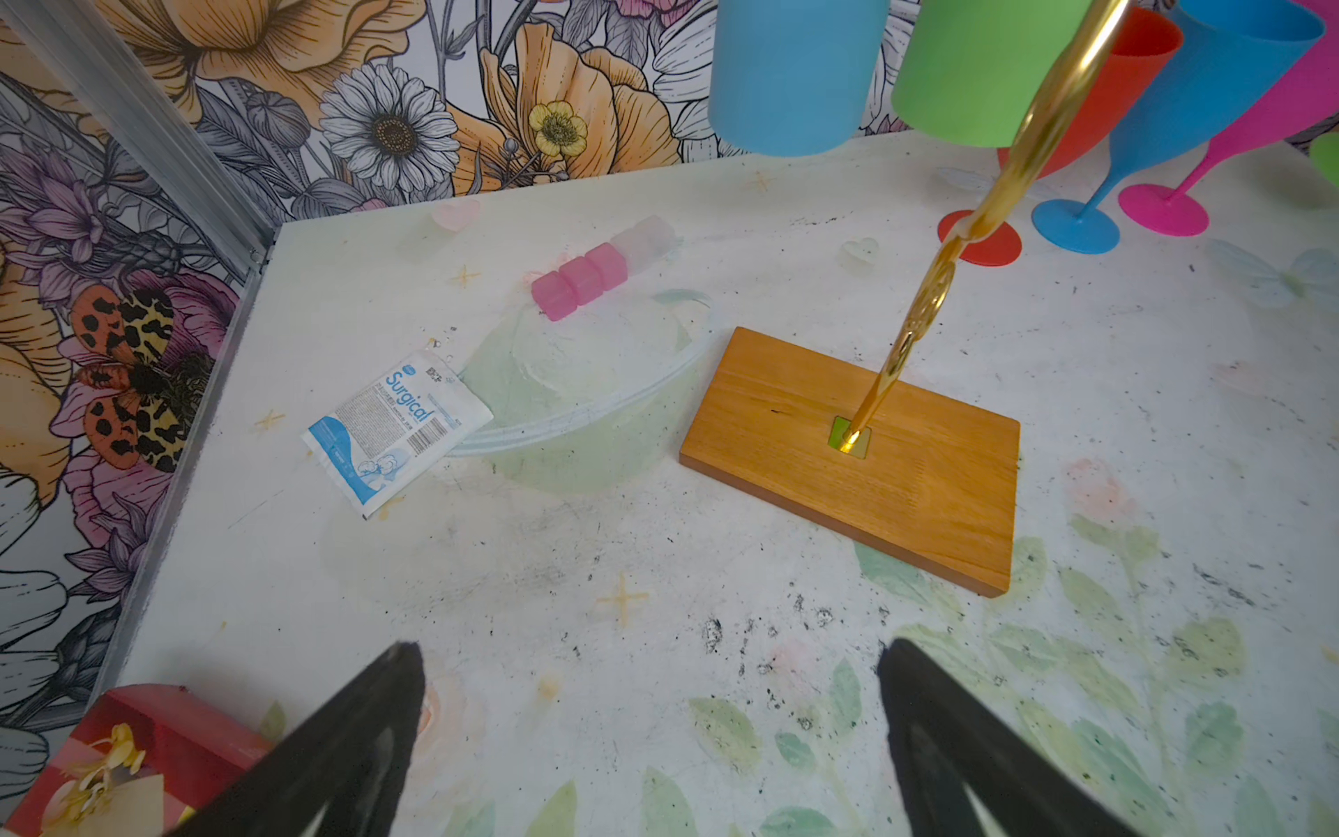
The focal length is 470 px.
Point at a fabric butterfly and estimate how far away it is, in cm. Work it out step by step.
Pixel: (137, 423)
Edge pixels: (131, 467), (145, 289)
Apparent size = √((145 − 131)² + (467 − 289)²) = 179 px
Physical size ≈ 14.6 cm
Distance = focal length × physical size ÷ apparent size = 470 × 14.6 ÷ 179 = 38.3 cm
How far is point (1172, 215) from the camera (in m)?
0.465
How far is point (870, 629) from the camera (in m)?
0.289
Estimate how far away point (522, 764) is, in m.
0.261
